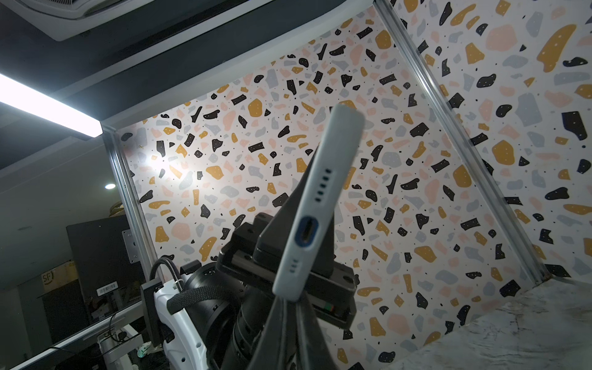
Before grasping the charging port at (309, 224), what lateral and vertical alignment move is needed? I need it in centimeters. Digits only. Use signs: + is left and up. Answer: -0.5, +4.8
